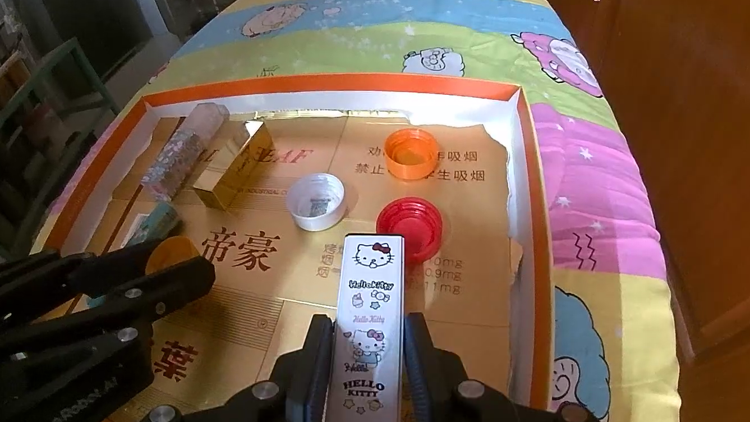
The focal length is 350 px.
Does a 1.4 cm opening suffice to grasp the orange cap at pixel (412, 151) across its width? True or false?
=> false
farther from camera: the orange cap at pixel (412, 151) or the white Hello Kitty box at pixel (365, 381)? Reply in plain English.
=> The orange cap is further away.
